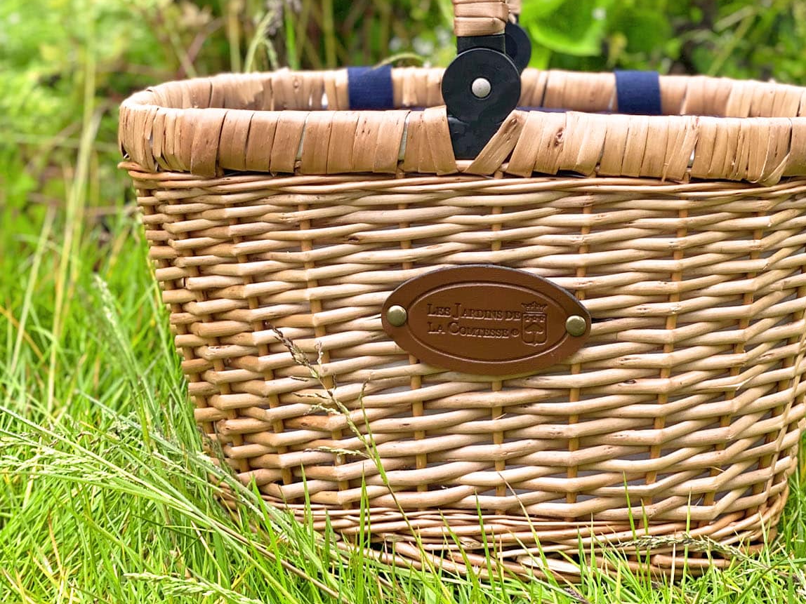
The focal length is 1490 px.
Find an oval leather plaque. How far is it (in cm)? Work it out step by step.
Location: (484, 319)
Edges: (382, 313), (589, 327)
Size in the image = sqrt((589 - 382)**2 + (327 - 313)**2) = 207 px
Actual size ~ 11.7 cm
Distance = focal length * actual size / size in the image = 1490 * 11.7 / 207 = 84.2 cm
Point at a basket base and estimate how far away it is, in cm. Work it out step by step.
Location: (538, 541)
Edges: (223, 501), (769, 541)
Size in the image = sqrt((769 - 223)**2 + (541 - 501)**2) = 547 px
Actual size ~ 31.9 cm
Distance = focal length * actual size / size in the image = 1490 * 31.9 / 547 = 86.9 cm
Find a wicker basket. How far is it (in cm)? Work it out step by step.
Location: (562, 238)
Edges: (132, 97), (804, 421)
Size in the image = sqrt((804 - 132)**2 + (421 - 97)**2) = 746 px
Actual size ~ 42.7 cm
Distance = focal length * actual size / size in the image = 1490 * 42.7 / 746 = 85.3 cm
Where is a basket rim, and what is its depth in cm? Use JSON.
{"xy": [520, 145], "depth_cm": 82.1}
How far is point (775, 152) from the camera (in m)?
0.82
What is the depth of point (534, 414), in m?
0.86
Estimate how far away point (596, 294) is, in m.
0.84
